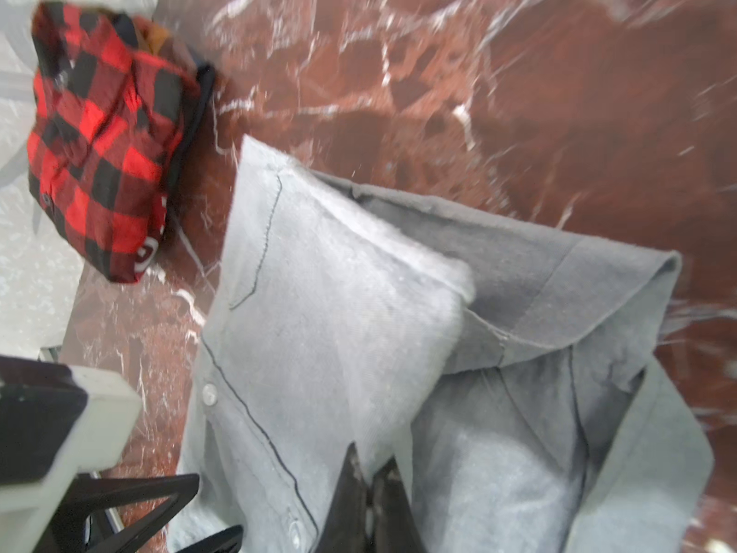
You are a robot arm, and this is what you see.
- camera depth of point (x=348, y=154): 8.7 inches
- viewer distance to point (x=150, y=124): 11.4 inches
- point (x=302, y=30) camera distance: 10.4 inches
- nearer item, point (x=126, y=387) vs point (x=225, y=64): point (x=126, y=387)
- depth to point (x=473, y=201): 6.7 inches
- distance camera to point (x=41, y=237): 19.0 inches
